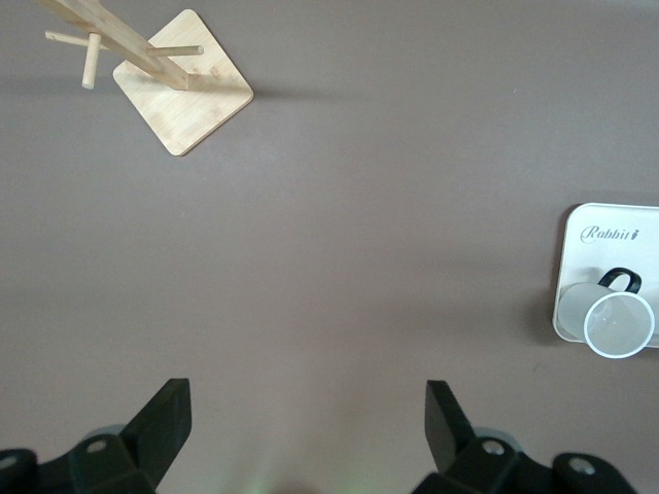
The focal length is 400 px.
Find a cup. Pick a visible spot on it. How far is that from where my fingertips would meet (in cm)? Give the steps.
Where the fingertips would meet: at (307, 402), depth ≈ 16.4 cm
Cup: at (614, 321), depth ≈ 59.7 cm
Forward = object depth − fingertip depth = 59.7 − 16.4 = 43.3 cm
Right of the fingertips ≈ 43.5 cm
Down from the fingertips ≈ 4.4 cm
Total distance = √(forward² + right² + down²) = √(43.3² + 43.5² + 4.4²) = 61.5 cm
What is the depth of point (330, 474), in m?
0.69
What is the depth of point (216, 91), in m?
0.61
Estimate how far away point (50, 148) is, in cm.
63.2
